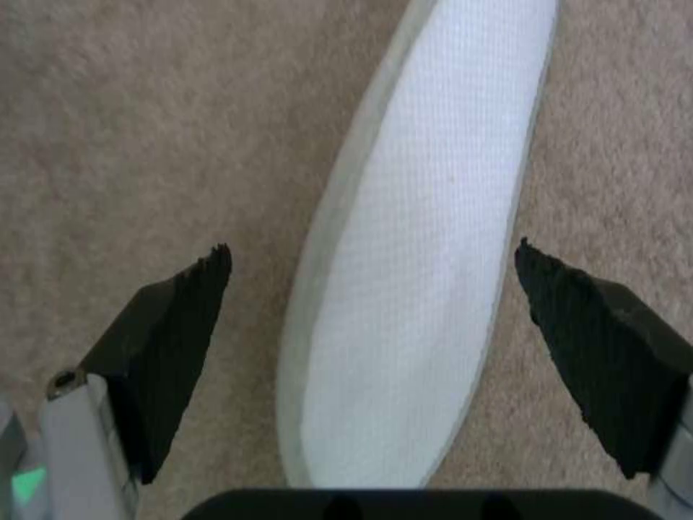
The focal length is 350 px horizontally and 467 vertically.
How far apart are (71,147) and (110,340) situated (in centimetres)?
13.7

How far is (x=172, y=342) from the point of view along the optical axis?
8.9cm

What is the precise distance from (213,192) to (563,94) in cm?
20.6

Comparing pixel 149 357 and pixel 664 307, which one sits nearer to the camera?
pixel 149 357

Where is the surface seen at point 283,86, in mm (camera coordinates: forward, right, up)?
(183, -34, 68)

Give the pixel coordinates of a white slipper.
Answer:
[419, 239]

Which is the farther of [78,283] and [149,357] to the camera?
[78,283]

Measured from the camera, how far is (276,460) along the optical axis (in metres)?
0.167

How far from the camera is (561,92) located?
210 mm

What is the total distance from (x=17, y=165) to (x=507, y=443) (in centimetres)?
26.7

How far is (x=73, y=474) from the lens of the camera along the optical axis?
0.192 feet

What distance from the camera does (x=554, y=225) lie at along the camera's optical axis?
0.654ft

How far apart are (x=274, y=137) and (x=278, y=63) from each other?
31 millimetres

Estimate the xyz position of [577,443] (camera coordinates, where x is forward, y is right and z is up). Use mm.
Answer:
(186, 122, -73)

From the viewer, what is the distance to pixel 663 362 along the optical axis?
0.240ft

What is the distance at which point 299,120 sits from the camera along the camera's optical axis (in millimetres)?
181

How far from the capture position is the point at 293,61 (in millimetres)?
184
